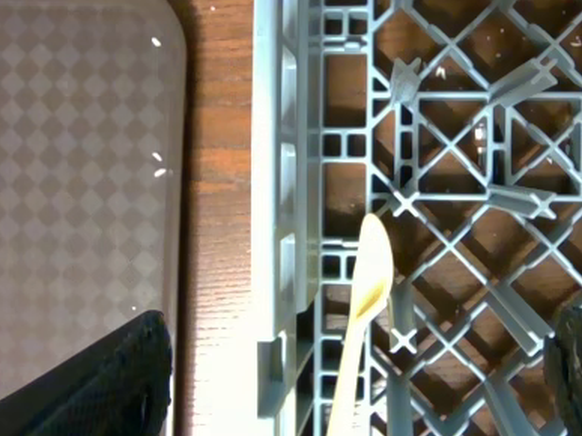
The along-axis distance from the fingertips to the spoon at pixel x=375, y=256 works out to 13.5 centimeters.
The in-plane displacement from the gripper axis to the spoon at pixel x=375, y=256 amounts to 1.1 centimeters to the right and 7.0 centimeters down.
